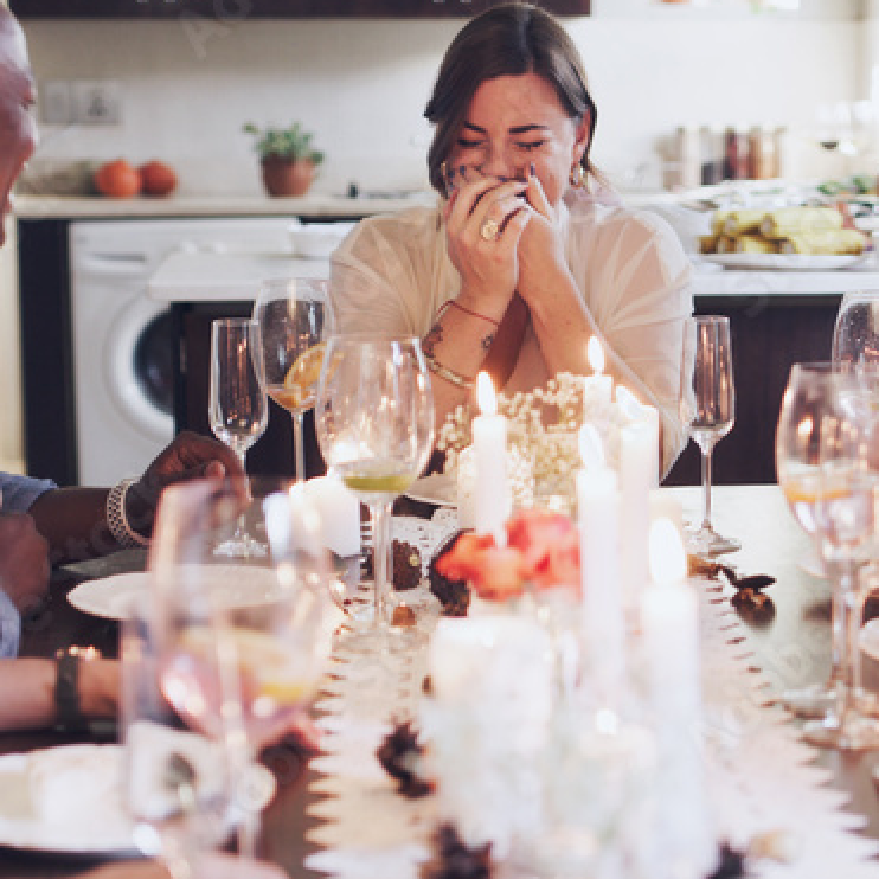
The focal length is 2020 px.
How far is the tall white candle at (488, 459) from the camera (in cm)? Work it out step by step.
Opposite edges: (489, 374), (489, 535)
Real size ≈ 13.2 cm
Size in pixels = 535 - 374 = 161 px
Depth = focal length * real size / size in pixels = 2020 * 13.2 / 161 = 165.6 cm
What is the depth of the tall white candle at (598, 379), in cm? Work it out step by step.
Opposite edges: (600, 338), (600, 432)
Real size ≈ 8.7 cm
Size in pixels = 432 - 338 = 94 px
Depth = focal length * real size / size in pixels = 2020 * 8.7 / 94 = 187.0 cm
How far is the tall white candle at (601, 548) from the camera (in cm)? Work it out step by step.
Opposite edges: (599, 431), (602, 707)
Real size ≈ 17.1 cm
Size in pixels = sqrt((602 - 599)^2 + (707 - 431)^2) = 276 px
Depth = focal length * real size / size in pixels = 2020 * 17.1 / 276 = 125.2 cm
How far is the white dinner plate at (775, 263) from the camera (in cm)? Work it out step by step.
Opposite edges: (704, 261), (862, 263)
Real size ≈ 29.4 cm
Size in pixels = sqrt((862 - 704)^2 + (263 - 261)^2) = 158 px
Depth = focal length * real size / size in pixels = 2020 * 29.4 / 158 = 375.9 cm
